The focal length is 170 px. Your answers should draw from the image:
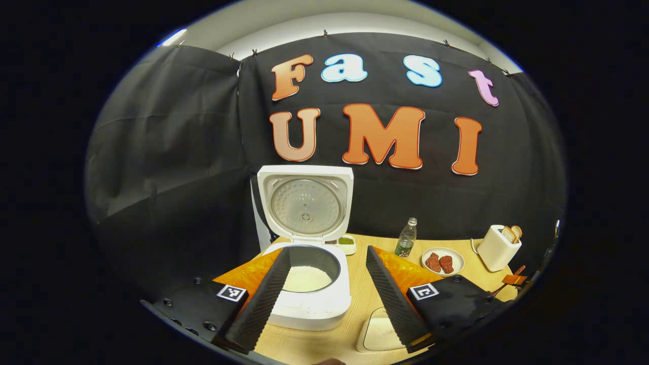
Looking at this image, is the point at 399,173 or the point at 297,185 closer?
the point at 297,185

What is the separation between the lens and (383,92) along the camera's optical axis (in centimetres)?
58.8

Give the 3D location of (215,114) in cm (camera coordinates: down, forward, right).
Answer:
(-48.2, 73.3, -65.6)

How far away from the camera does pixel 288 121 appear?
840 millimetres

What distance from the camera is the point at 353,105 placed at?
0.66 m

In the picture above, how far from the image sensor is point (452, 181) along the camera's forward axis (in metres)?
0.54

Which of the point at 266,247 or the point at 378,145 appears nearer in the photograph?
the point at 378,145

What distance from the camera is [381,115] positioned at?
0.62 metres

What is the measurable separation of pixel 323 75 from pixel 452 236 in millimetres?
1163

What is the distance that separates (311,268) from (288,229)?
0.17 meters

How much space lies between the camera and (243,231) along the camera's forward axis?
1010 millimetres

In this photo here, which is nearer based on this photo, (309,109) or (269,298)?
(269,298)

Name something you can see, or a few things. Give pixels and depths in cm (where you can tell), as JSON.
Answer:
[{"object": "white toaster", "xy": [498, 247]}, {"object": "wooden counter", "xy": [365, 263]}, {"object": "clear bottle", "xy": [406, 238]}, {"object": "white rice cooker", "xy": [310, 284], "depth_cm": 40.5}, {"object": "pale rounded container", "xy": [377, 334]}]

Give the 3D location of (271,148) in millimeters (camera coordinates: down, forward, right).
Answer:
(-262, 975, -338)

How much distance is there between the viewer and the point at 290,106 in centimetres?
80.7

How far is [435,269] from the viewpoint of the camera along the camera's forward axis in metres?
0.42

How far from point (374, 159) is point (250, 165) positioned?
816 mm

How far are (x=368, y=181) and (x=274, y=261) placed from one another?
0.67 metres
